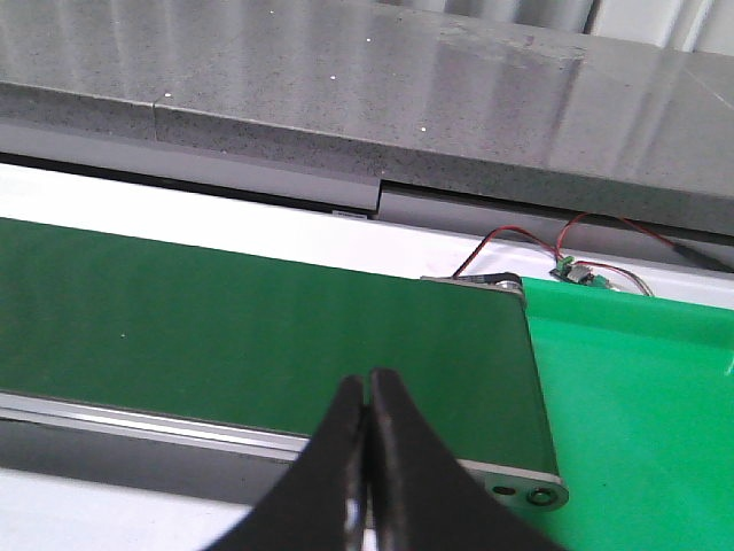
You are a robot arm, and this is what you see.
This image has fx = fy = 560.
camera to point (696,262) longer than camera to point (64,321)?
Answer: yes
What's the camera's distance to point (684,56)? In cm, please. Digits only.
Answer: 100
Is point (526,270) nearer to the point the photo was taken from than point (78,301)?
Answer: no
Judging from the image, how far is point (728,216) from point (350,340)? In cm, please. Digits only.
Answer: 41
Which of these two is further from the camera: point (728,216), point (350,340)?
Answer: point (728,216)
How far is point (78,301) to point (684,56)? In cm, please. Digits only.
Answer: 106
